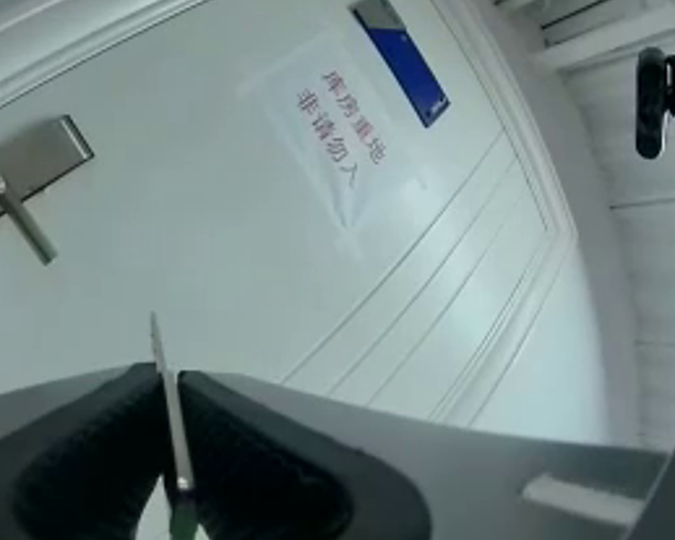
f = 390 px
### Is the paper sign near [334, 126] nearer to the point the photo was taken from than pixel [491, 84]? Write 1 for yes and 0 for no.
1

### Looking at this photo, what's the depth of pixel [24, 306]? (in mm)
360

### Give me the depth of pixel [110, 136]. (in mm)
407

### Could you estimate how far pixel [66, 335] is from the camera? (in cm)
39.2

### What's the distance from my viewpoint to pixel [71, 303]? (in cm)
39.3

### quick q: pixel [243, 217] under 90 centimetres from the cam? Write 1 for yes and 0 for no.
1

